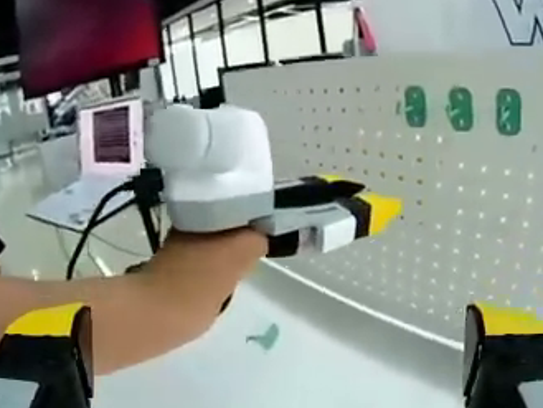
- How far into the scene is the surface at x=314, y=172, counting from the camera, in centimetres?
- 49.9 centimetres
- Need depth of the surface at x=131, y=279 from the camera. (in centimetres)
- 20.4 centimetres
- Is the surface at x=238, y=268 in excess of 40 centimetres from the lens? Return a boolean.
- False
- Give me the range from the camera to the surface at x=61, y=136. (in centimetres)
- 360.3 centimetres
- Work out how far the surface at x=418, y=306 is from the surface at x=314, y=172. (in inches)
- 9.5 inches
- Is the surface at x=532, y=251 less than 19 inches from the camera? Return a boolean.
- True
